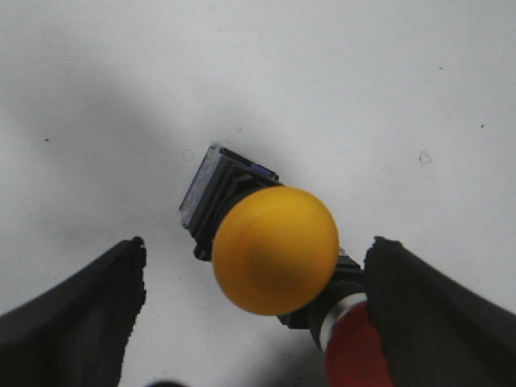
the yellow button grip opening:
3.8 cm.
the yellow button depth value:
11.3 cm.
